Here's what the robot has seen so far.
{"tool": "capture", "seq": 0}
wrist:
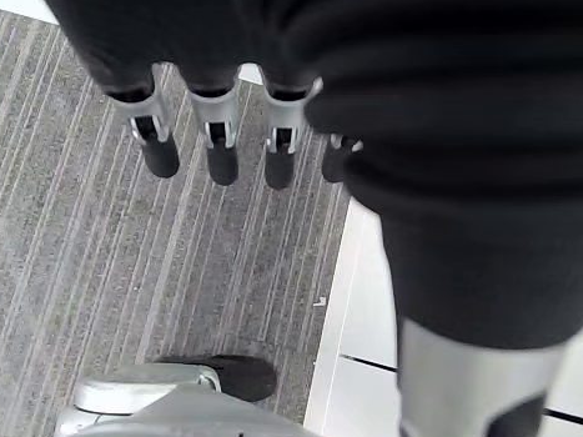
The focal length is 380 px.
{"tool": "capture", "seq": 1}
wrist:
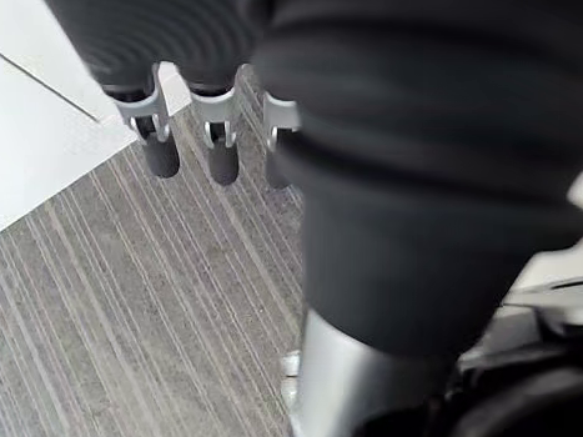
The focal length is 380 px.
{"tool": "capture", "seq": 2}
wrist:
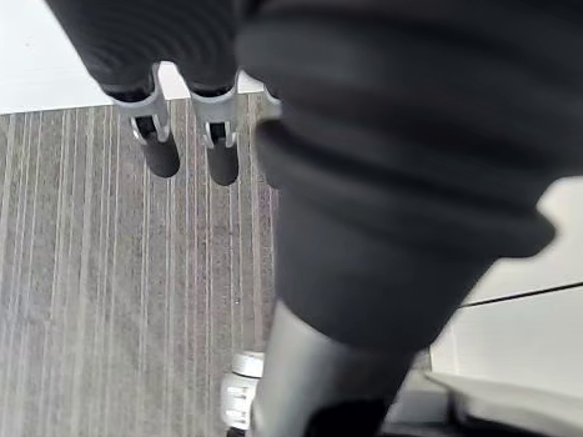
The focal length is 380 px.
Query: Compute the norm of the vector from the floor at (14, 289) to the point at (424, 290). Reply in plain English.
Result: Measured in 3D, the distance from the floor at (14, 289) to the point at (424, 290) is 816 millimeters.
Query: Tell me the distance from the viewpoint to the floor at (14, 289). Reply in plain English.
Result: Along the camera's viewing axis, the floor at (14, 289) is 674 millimeters out.
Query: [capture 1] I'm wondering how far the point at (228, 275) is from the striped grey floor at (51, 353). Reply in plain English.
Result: In the real scene, the striped grey floor at (51, 353) and the point at (228, 275) are separated by 394 millimeters, point to point.
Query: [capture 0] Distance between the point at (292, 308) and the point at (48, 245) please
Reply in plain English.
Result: The point at (292, 308) and the point at (48, 245) sit about 396 millimeters from each other.
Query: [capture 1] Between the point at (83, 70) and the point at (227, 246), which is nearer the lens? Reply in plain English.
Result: Of the point at (83, 70) and the point at (227, 246), the one nearer the lens is the point at (83, 70).
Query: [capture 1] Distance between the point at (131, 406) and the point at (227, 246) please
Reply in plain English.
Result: The Euclidean distance from the point at (131, 406) to the point at (227, 246) measures 345 millimeters.
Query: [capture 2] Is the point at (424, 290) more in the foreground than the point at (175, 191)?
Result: yep
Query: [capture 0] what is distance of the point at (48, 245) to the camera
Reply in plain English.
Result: The distance from the camera to the point at (48, 245) is 574 millimeters.
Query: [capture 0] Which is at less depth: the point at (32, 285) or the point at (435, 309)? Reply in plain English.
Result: Between the point at (435, 309) and the point at (32, 285), the nearer to the camera turns out to be the point at (435, 309).
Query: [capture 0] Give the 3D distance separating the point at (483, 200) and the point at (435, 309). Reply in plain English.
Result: From the point at (483, 200) to the point at (435, 309) it is 27 millimeters.
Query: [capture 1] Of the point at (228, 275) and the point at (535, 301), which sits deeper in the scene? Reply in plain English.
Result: Between the point at (228, 275) and the point at (535, 301), the one lying at greater depth is the point at (228, 275).
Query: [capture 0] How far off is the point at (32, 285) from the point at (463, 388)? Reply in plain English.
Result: Measured in 3D, the distance from the point at (463, 388) to the point at (32, 285) is 647 millimeters.
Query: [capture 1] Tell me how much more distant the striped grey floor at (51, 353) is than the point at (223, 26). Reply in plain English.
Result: The distance from the camera to the striped grey floor at (51, 353) exceeds that to the point at (223, 26) by 638 millimeters.
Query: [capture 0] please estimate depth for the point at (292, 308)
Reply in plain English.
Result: The depth of the point at (292, 308) is 612 millimeters.
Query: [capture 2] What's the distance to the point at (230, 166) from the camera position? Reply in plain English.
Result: The distance from the camera to the point at (230, 166) is 203 millimeters.
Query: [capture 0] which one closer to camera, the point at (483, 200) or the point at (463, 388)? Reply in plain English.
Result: Comparing how far the point at (483, 200) and the point at (463, 388) are from the camera, the nearer is the point at (483, 200).
